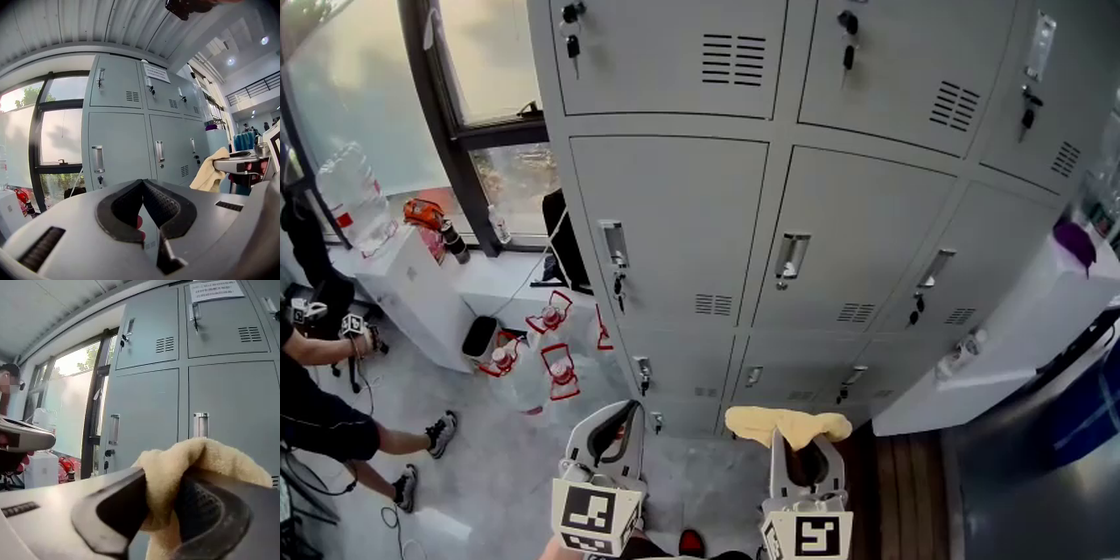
What's the depth of the cloth at (166, 479) in this frame? [cm]
8.4 centimetres
Is pixel (87, 431) more distant from the camera than 220 centimetres? Write 1 for yes and 0 for no.
0
Would you say pixel (133, 473) sits under 20 centimetres away from the camera? Write 1 for yes and 0 for no.
1
Find out if pixel (132, 474) is farther than 4 centimetres from the camera
Write 1 for yes and 0 for no.
1
Measure how far pixel (133, 473) and the cloth at (166, 479) are from each other. [cm]
2.4 centimetres
For this image, determine the depth of pixel (238, 381). [cm]
28.3 centimetres
Find the distance between pixel (241, 362) and the camera. [cm]
27.9 centimetres
